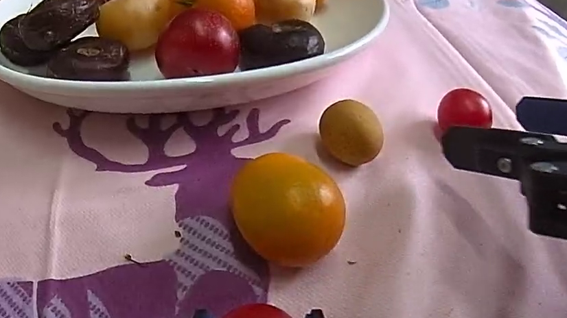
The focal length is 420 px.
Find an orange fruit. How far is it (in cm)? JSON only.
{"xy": [287, 204], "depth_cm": 12.8}
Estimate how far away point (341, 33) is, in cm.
23.5
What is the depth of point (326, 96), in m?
0.208
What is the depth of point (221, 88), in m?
0.157
